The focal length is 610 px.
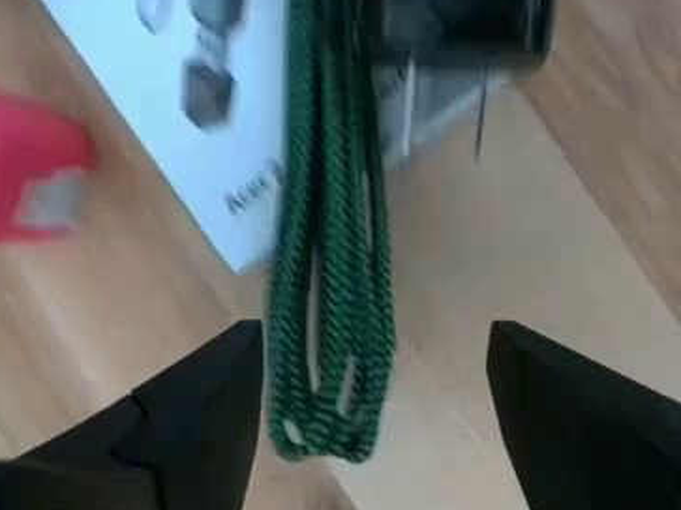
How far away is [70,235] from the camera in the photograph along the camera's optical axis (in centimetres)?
15.9

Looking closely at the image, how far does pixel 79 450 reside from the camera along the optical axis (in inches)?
2.43

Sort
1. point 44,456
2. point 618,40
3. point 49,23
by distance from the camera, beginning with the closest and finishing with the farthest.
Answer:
point 44,456
point 618,40
point 49,23

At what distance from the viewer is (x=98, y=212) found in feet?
0.52

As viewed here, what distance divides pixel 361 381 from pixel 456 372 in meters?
0.03

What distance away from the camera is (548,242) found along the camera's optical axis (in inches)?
5.46

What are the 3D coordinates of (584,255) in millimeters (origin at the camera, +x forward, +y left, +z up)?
(138, -55, 0)

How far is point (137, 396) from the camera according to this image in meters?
0.07

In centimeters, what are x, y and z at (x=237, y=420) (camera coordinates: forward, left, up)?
(8.6, 1.5, -2.3)

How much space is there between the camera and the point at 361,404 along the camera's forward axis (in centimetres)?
12.3

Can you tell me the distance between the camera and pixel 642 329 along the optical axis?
0.450ft

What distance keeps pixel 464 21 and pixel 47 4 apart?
9.9 centimetres

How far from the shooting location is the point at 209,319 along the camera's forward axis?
155mm

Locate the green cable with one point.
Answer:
(325, 199)

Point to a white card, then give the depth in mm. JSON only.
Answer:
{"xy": [126, 53], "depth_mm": 134}

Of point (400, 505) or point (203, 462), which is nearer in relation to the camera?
point (203, 462)

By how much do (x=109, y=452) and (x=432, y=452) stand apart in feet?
0.33

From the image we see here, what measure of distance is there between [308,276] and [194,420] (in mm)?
58

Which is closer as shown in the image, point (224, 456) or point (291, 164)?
point (224, 456)
